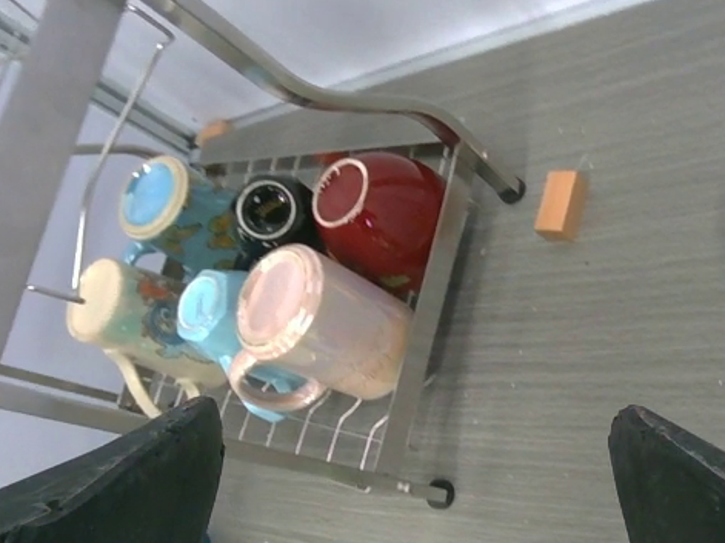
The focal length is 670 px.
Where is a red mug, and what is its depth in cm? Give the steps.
Location: (379, 193)
Endpoints: (312, 201), (432, 236)
Apparent size = sqrt((432 - 312)^2 + (236 - 201)^2) = 125 px
Actual size: about 9.6 cm
Distance from the camera = focal length * actual size / apparent size = 670 * 9.6 / 125 = 51.5 cm
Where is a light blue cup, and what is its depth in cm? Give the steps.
Location: (174, 211)
Endpoints: (174, 156), (181, 264)
Apparent size = sqrt((181 - 174)^2 + (264 - 156)^2) = 108 px
Actual size: about 10.0 cm
Distance from the camera = focal length * actual size / apparent size = 670 * 10.0 / 108 = 62.0 cm
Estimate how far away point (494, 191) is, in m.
0.588
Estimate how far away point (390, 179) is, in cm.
50.6
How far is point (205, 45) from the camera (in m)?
0.331
